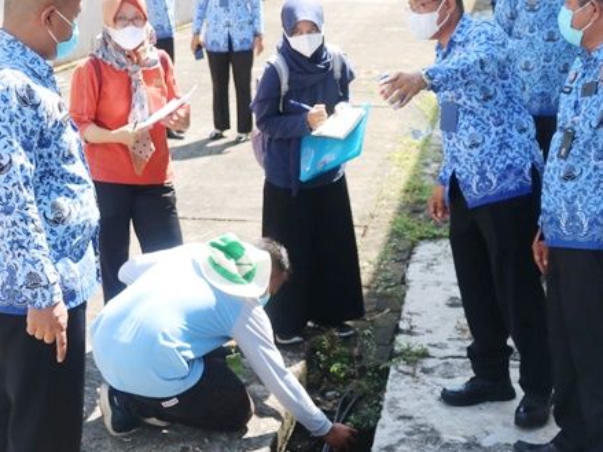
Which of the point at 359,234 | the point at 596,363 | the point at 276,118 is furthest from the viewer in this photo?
the point at 359,234

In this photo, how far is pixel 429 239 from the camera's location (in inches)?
286

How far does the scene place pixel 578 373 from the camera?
386cm

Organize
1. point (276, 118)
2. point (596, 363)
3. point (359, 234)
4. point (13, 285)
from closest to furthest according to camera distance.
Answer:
point (13, 285) → point (596, 363) → point (276, 118) → point (359, 234)

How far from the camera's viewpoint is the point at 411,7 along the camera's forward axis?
4.40 meters

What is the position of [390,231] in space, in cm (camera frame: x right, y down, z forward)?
(61, 4, 755)

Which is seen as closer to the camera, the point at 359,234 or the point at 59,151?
the point at 59,151

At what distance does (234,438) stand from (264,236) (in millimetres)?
1278

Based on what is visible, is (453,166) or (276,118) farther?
(276,118)

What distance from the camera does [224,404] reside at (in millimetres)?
4449

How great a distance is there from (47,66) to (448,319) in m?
3.12

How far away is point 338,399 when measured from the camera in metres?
5.25

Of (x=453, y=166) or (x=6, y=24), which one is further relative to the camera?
(x=453, y=166)

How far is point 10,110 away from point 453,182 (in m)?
2.05

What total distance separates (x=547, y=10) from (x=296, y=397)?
2.80 metres

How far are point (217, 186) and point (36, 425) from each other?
5.41 m

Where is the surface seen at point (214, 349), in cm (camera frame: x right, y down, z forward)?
(-35, 50, 450)

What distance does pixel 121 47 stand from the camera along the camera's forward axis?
16.1 feet

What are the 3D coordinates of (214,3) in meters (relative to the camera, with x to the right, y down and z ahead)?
(-0.75, -1.93, 9.61)

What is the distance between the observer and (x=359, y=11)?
75.9 feet

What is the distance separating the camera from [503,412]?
4.72 meters

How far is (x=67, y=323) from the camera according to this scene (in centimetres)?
330

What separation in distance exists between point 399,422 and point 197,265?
1.09 meters
